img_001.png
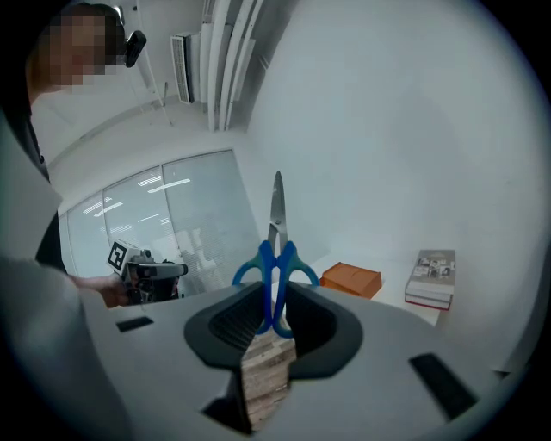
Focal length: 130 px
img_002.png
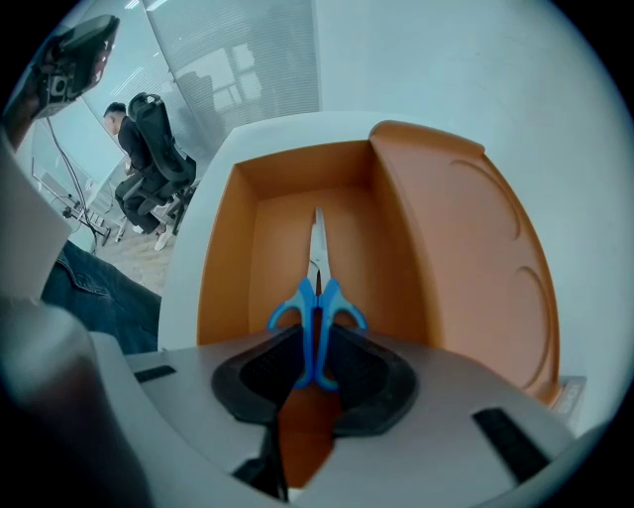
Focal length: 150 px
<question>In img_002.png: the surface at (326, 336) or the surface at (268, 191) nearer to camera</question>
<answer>The surface at (326, 336)</answer>
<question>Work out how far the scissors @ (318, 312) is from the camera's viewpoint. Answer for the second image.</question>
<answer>0.11 meters</answer>
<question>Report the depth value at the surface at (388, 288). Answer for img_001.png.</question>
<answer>0.40 meters</answer>
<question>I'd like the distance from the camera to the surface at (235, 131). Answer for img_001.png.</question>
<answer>1.73 meters</answer>
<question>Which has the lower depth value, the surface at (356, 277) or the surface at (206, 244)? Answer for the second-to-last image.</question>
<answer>The surface at (356, 277)</answer>
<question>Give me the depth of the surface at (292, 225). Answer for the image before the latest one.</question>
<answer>1.38 meters</answer>
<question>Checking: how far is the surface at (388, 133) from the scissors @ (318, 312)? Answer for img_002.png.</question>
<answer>0.17 meters</answer>
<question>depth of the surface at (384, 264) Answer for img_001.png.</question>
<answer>0.56 meters</answer>
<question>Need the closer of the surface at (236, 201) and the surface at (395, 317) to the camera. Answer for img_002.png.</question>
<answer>The surface at (395, 317)</answer>
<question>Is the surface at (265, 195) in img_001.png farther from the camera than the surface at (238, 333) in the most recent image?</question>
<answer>Yes</answer>
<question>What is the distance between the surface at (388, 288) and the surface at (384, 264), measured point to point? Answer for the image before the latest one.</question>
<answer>0.21 meters</answer>
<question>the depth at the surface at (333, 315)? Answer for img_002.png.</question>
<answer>0.10 meters</answer>
